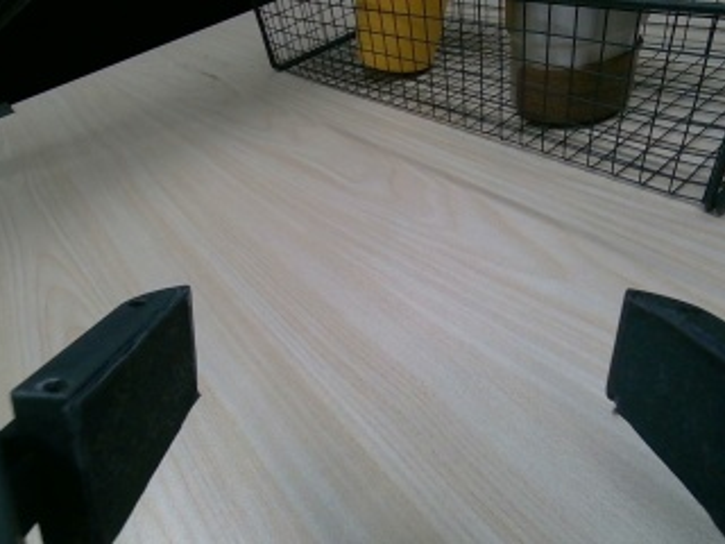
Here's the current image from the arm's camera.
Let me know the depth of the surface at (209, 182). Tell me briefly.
31.1 cm from the camera.
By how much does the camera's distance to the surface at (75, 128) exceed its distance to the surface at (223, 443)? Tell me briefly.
About 26.7 cm further away.
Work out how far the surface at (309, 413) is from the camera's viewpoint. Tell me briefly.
The camera is 17.2 cm from the surface at (309, 413).
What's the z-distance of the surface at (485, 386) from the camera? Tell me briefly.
The camera is 16.7 cm from the surface at (485, 386).
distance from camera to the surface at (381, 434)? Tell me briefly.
That's 16.1 cm.
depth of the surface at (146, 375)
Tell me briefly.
Depth: 7.3 cm.
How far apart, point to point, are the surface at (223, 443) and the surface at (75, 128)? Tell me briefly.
roughly 38.9 cm
